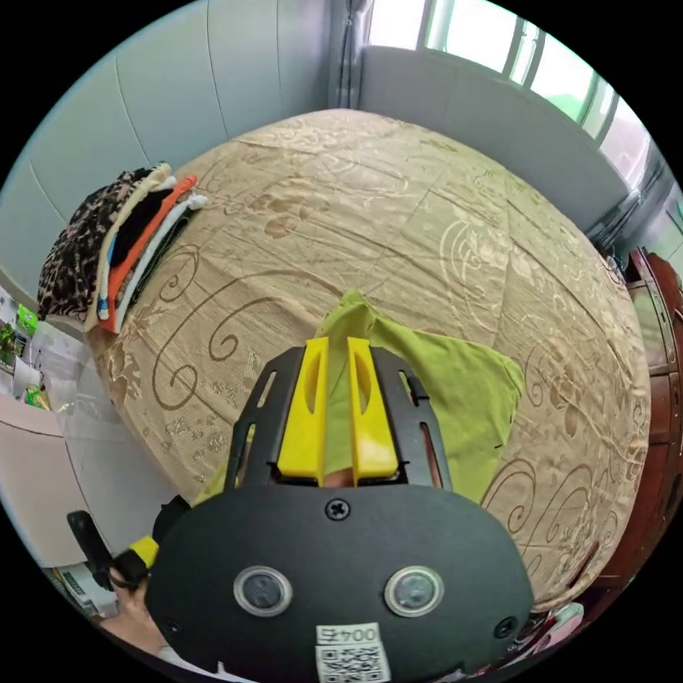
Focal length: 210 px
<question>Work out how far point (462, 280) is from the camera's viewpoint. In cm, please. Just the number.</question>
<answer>36.5</answer>
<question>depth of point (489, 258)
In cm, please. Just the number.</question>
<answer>40.1</answer>
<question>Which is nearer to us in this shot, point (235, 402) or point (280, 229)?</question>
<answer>point (235, 402)</answer>
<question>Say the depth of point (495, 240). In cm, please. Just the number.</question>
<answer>43.0</answer>
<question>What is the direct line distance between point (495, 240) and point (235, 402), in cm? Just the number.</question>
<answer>68.1</answer>
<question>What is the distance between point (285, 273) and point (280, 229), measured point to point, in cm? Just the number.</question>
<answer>12.1</answer>
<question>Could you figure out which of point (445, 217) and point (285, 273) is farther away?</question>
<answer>point (445, 217)</answer>
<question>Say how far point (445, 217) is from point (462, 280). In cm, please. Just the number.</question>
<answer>20.5</answer>
